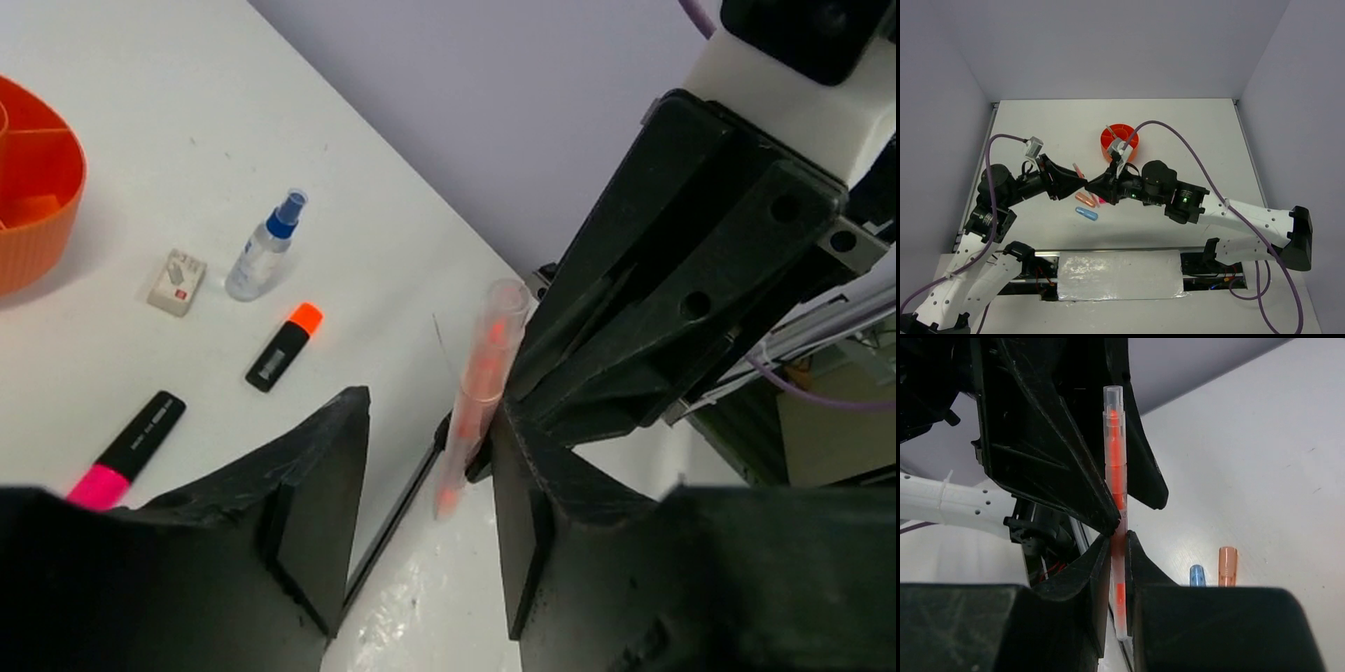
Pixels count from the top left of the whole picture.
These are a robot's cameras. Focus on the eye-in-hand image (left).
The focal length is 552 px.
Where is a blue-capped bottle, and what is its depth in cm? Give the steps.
Location: (266, 250)
Opposite edges: (251, 235), (283, 253)
Apparent size = sqrt((283 - 251)^2 + (253 - 235)^2) = 37 px
Real size: about 2.9 cm
Depth = focal length * real size / apparent size = 552 * 2.9 / 37 = 43.3 cm
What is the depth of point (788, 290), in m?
0.172
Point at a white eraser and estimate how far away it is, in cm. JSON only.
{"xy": [178, 279], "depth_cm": 46.1}
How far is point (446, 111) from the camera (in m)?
0.793
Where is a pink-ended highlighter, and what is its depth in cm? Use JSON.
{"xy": [126, 447], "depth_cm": 37.4}
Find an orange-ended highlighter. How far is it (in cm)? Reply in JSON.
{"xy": [284, 347], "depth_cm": 49.6}
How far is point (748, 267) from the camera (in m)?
0.148
